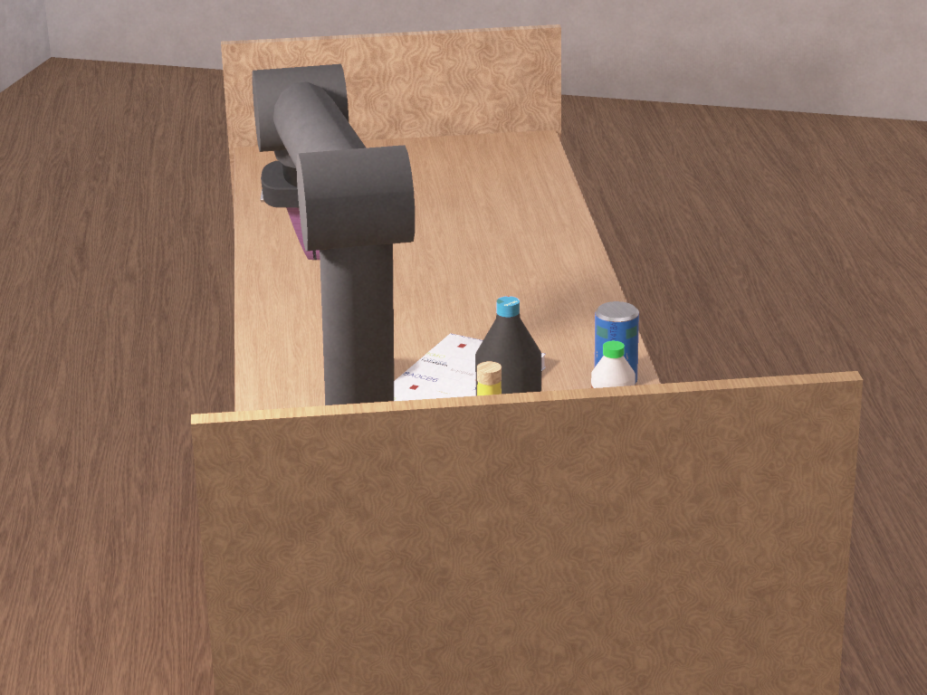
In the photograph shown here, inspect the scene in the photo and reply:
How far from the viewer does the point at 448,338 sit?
317.7 centimetres

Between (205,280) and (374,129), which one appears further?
(205,280)

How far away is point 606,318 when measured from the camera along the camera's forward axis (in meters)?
3.013

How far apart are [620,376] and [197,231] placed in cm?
266.2

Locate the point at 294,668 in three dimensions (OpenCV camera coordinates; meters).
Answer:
(-0.176, 0.334, 2.102)

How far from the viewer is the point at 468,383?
3.041 metres

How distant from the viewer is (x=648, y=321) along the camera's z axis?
15.716 feet

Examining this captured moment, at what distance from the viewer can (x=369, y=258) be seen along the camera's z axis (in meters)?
2.190

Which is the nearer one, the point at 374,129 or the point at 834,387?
the point at 834,387

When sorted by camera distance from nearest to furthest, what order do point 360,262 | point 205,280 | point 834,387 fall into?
point 834,387 < point 360,262 < point 205,280

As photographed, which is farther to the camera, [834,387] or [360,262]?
[360,262]

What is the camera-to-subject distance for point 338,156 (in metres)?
2.156

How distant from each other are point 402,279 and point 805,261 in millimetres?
1904

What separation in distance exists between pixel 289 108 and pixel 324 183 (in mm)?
400

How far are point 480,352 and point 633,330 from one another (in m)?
0.443

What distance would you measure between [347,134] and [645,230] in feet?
9.933

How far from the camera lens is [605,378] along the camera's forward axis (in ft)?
9.388

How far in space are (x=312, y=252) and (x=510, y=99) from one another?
130.2 cm

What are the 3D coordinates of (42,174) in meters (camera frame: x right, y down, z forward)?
(-1.195, -0.491, 5.722)

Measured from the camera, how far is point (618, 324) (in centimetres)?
300.9

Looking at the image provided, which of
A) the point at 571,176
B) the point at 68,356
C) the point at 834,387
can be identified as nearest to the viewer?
the point at 834,387

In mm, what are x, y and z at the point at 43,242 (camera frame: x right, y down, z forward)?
(-1101, -276, 5287)

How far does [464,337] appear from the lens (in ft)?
10.430
